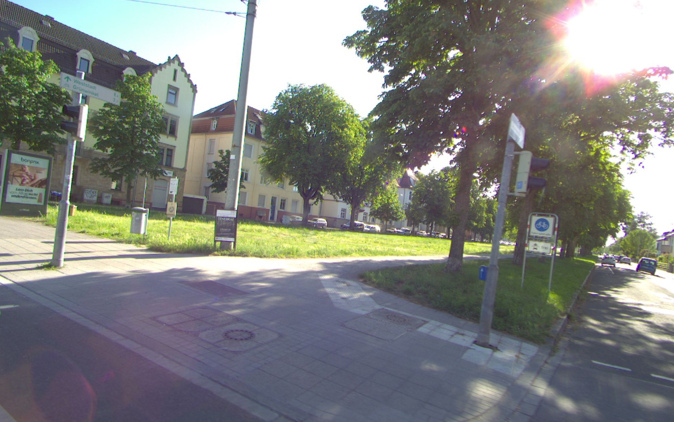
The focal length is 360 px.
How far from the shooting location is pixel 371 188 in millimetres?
43765

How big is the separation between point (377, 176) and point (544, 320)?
3734 centimetres

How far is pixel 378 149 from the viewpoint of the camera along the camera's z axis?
39.5 feet

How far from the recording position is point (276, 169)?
39.9 m

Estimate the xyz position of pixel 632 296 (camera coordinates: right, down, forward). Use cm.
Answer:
(1266, 354, 1530)

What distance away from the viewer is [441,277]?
34.9 ft

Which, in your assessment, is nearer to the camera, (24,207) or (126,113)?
(24,207)

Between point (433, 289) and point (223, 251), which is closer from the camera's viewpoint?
point (433, 289)

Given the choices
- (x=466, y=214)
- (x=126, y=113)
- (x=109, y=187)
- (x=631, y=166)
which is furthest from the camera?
(x=109, y=187)

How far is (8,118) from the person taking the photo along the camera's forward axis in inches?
841

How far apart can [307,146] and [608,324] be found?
36.9 metres

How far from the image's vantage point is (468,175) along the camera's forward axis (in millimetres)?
11554

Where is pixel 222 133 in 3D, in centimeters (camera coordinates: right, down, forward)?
(-1611, -1047, 5074)

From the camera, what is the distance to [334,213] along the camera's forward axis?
7042 cm

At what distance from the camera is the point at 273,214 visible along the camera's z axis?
2243 inches

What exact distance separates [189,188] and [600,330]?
55243 mm

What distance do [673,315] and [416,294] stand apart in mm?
9040

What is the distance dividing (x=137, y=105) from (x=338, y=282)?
24.5m

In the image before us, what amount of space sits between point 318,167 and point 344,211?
3496 centimetres

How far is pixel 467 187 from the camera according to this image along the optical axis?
11569 millimetres

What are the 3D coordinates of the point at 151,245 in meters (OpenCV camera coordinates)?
(-4.86, 0.87, 9.44)

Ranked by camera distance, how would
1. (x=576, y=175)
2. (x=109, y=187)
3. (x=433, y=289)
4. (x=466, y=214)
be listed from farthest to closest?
1. (x=109, y=187)
2. (x=576, y=175)
3. (x=466, y=214)
4. (x=433, y=289)

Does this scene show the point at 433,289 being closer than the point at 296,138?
Yes
